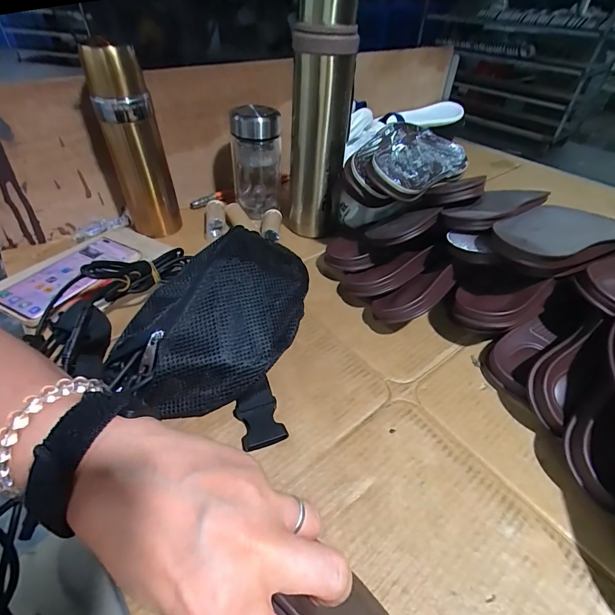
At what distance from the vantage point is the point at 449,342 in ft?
1.377

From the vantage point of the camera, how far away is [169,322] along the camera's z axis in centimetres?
33.8

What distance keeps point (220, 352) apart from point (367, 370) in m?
0.156

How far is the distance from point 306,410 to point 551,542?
216mm

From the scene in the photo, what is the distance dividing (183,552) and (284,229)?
0.509 meters

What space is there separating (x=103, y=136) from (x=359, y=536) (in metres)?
0.540

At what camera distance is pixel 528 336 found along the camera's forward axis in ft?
1.326

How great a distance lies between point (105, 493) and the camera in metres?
0.155

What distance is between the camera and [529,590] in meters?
0.251

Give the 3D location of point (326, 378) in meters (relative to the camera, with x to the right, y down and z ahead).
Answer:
(0.019, 0.075, 0.376)

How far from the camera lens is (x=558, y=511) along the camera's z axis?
0.289 meters

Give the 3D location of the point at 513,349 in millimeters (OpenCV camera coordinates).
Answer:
(228, 47, 395)

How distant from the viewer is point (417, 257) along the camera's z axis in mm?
449

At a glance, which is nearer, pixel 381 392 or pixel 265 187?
pixel 381 392

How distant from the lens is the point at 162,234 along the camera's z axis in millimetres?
559

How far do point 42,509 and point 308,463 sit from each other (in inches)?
7.79

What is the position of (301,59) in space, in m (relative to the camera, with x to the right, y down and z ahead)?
(-0.007, -0.294, 0.424)

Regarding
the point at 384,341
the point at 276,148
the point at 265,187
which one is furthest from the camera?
the point at 265,187

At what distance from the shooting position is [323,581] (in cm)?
15.0

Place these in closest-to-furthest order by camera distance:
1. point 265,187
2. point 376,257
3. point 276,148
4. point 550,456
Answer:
point 550,456
point 376,257
point 276,148
point 265,187

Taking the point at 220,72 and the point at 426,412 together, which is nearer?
the point at 426,412

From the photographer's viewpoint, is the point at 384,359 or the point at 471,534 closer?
the point at 471,534

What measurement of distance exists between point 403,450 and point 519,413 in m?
0.129
